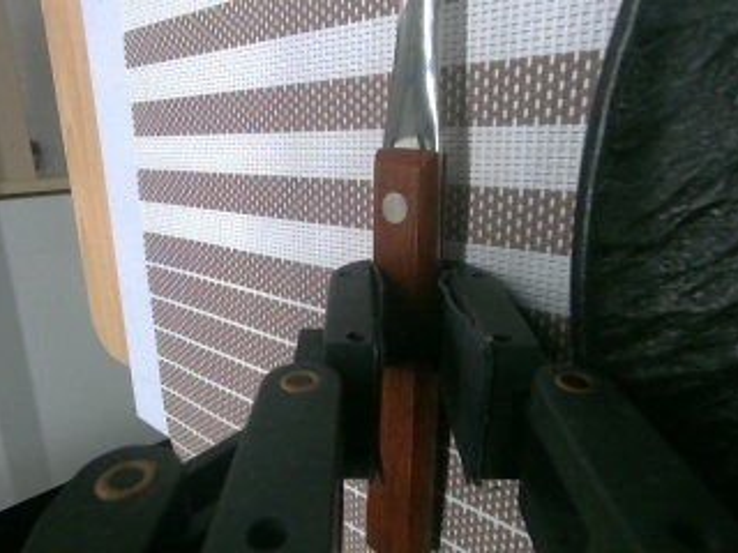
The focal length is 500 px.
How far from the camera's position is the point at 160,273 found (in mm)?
184

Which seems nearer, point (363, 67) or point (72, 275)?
point (363, 67)

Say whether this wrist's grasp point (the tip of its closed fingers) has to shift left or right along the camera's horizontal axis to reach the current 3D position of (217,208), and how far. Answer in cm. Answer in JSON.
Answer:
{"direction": "left", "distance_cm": 5.3}

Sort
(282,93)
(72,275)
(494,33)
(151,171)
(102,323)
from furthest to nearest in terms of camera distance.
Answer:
(72,275), (102,323), (151,171), (282,93), (494,33)

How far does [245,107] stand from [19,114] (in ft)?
3.762

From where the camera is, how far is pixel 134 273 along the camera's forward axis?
19.7 cm

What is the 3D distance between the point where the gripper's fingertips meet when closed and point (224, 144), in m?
0.074

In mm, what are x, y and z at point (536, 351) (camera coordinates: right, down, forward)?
(23, 11, 71)

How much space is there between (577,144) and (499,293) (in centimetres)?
2.9

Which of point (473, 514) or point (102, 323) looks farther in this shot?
point (102, 323)

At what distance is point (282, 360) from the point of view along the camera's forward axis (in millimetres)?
148

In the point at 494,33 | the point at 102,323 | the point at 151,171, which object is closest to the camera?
the point at 494,33

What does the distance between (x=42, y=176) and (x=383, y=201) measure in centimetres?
125.9

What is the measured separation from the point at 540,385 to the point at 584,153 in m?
0.030

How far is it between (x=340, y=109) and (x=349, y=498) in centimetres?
10.3

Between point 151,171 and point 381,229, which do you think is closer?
point 381,229

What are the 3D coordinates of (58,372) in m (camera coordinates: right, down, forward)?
(-0.703, 0.217, 1.108)

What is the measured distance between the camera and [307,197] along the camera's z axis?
0.128 metres

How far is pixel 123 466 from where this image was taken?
59 mm

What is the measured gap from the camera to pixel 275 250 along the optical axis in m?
0.140

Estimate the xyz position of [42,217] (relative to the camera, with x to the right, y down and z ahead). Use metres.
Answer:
(-0.697, -0.126, 1.044)

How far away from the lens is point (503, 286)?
0.318 ft

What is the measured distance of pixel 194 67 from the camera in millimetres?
146

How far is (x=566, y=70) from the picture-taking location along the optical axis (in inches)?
3.29

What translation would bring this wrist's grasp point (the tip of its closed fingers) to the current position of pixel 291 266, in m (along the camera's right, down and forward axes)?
(-0.028, -0.010, 0.023)

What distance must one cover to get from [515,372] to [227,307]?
0.369ft

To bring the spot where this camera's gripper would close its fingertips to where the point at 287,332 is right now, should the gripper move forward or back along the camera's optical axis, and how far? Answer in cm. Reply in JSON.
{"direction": "forward", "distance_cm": 3.1}
